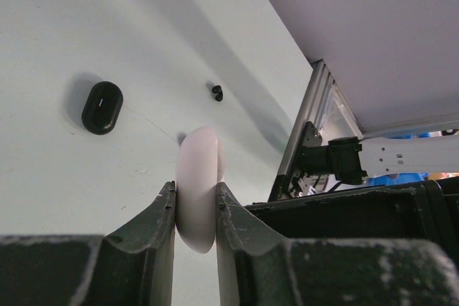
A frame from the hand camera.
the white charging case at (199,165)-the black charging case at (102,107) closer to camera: The white charging case.
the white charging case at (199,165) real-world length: 63mm.
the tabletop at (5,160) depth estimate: 269mm.
